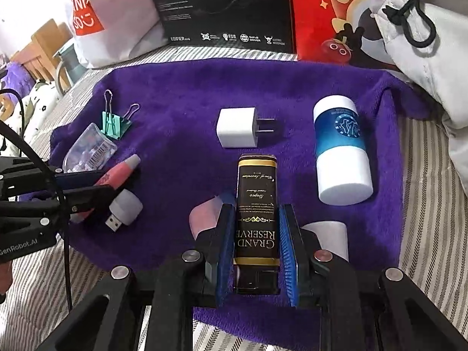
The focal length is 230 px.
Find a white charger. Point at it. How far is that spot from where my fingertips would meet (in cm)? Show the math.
Where the fingertips would meet: pixel (259, 216), depth: about 12.9 cm
White charger: pixel (237, 127), depth: about 17.7 cm
Ahead = object depth - fingertip depth = 17.7 - 12.9 = 4.8 cm
Right of the fingertips: about -1.6 cm
Down from the fingertips: about -5.4 cm
Total distance = sqrt(ahead^2 + right^2 + down^2) = sqrt(4.8^2 + (-1.6)^2 + (-5.4)^2) = 7.4 cm
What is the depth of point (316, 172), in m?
0.171
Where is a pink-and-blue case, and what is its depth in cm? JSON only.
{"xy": [207, 216], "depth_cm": 14.5}
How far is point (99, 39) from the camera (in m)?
0.282
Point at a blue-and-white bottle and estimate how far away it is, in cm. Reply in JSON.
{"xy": [341, 151], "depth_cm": 13.8}
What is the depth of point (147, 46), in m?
0.331
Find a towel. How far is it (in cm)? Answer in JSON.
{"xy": [176, 105], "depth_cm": 24.4}
